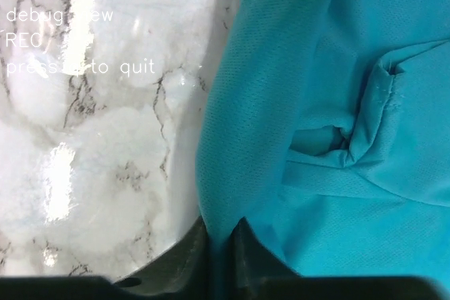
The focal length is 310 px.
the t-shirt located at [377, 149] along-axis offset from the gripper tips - 0.042 meters
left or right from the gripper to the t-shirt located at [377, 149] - right
